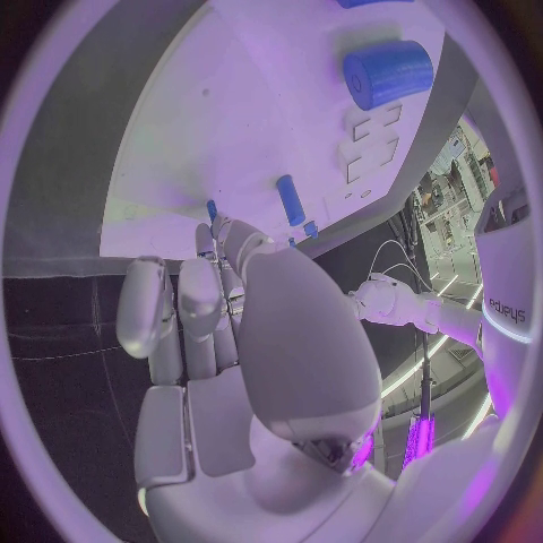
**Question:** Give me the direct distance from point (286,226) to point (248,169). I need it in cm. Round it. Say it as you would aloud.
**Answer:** Fifteen centimetres.

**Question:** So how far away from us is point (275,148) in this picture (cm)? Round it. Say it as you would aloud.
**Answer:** Twelve centimetres.

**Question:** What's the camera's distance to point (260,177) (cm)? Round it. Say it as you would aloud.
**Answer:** Fourteen centimetres.

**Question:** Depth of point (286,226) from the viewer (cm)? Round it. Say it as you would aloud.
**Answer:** Twenty-seven centimetres.

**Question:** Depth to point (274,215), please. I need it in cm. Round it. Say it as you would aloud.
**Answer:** Twenty-two centimetres.

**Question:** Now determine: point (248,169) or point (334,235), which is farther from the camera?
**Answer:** Point (334,235).

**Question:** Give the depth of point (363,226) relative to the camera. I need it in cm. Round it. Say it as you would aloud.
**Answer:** Fifty-three centimetres.

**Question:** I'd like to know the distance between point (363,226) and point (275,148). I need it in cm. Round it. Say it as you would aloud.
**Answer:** Fifty-seven centimetres.

